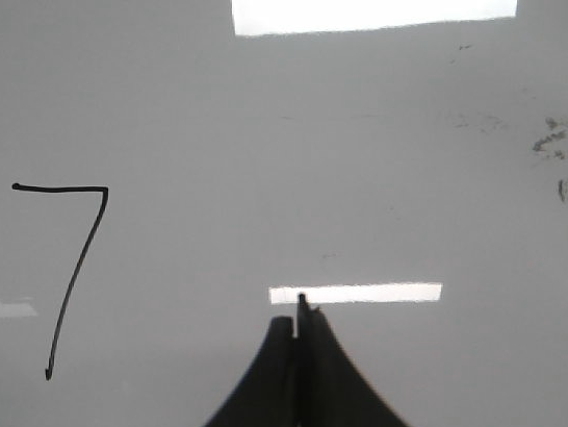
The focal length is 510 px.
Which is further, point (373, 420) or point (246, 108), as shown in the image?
point (246, 108)

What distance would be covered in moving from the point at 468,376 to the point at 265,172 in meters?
0.18

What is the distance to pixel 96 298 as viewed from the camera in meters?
0.34

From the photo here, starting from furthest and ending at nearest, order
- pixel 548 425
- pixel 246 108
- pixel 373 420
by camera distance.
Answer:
pixel 246 108, pixel 548 425, pixel 373 420

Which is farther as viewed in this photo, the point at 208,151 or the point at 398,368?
the point at 208,151

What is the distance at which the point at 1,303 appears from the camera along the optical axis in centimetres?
34.4

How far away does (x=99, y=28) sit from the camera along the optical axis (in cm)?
37.6

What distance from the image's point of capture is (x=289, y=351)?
0.09 m

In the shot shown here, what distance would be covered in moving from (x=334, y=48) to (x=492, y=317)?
20.9cm

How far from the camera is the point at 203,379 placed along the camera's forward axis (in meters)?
0.32

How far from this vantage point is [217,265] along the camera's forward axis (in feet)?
1.11

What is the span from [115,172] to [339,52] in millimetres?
177

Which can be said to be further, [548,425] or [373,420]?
[548,425]

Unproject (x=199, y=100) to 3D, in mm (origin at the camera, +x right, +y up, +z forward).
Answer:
(-60, 79, 362)

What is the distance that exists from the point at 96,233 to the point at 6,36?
0.537 ft

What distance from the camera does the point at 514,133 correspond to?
343 mm

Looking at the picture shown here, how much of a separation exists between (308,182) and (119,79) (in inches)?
6.10

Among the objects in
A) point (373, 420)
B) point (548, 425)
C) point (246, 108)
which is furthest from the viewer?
point (246, 108)

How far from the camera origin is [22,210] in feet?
1.16

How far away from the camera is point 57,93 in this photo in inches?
14.54

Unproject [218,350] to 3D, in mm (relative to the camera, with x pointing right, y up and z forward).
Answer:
(-41, -87, 327)

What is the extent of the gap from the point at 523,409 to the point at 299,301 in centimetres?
14.9

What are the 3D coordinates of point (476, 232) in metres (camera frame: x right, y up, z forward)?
(0.125, -0.012, 0.331)
